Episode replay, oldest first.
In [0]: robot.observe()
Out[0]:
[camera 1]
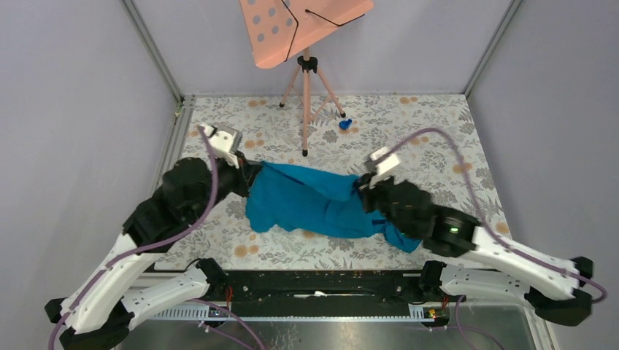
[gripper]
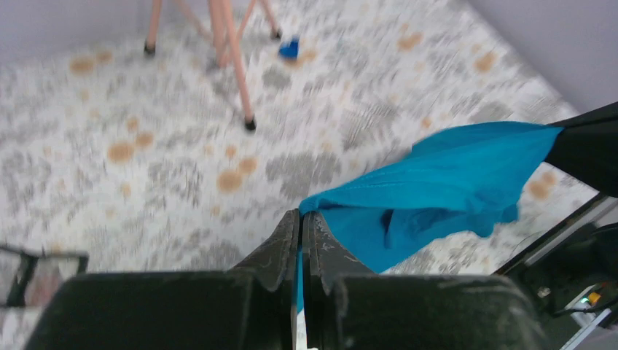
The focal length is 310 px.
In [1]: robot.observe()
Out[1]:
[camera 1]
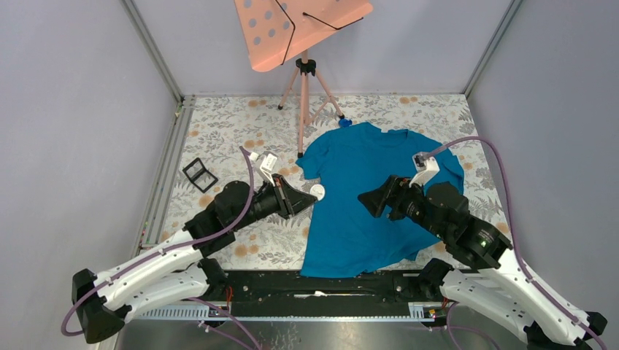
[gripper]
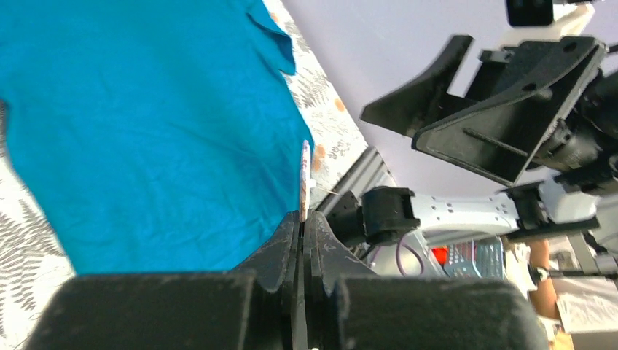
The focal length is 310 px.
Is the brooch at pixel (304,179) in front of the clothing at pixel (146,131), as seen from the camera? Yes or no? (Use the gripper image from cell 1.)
yes

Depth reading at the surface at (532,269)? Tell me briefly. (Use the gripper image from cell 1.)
Close to 125.6 centimetres.

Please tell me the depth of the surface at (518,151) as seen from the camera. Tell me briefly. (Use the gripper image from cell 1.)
Its depth is about 20.8 centimetres.

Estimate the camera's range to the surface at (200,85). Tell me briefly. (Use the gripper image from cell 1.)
About 46.0 centimetres.

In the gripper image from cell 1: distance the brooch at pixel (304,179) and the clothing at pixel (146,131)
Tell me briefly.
The distance is about 32.2 centimetres.

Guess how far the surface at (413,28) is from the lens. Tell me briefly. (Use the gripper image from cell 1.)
I'd say 65.4 centimetres.

